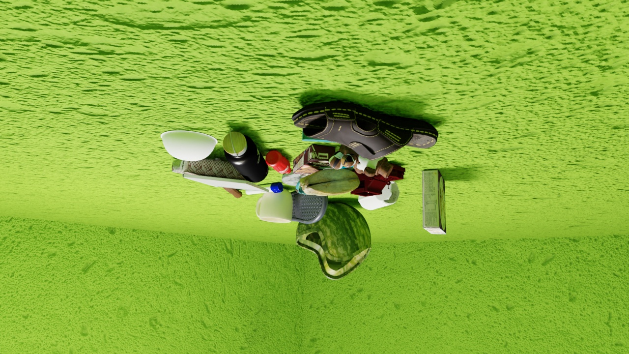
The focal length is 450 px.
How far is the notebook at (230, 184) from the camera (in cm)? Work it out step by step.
Edge pixels: (183, 177), (268, 189)
Real size across the line of sight: about 20.1 cm
Size in pixels = sqrt((268 - 183)^2 + (189 - 177)^2) = 86 px
Distance = focal length * real size / size in pixels = 450 * 20.1 / 86 = 105.2 cm
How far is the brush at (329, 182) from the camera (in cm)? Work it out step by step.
Edge pixels: (299, 186), (359, 178)
Real size across the line of sight: about 13.3 cm
Size in pixels = sqrt((359 - 299)^2 + (186 - 178)^2) = 61 px
Distance = focal length * real size / size in pixels = 450 * 13.3 / 61 = 98.1 cm
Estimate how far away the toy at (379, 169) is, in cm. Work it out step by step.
Edge pixels: (339, 150), (393, 166)
Real size across the line of sight: about 10.8 cm
Size in pixels = sqrt((393 - 339)^2 + (166 - 150)^2) = 56 px
Distance = focal length * real size / size in pixels = 450 * 10.8 / 56 = 86.8 cm
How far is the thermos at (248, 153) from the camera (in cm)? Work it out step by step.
Edge pixels: (224, 136), (265, 178)
Real size across the line of sight: about 11.6 cm
Size in pixels = sqrt((265 - 224)^2 + (178 - 136)^2) = 59 px
Distance = focal length * real size / size in pixels = 450 * 11.6 / 59 = 88.5 cm
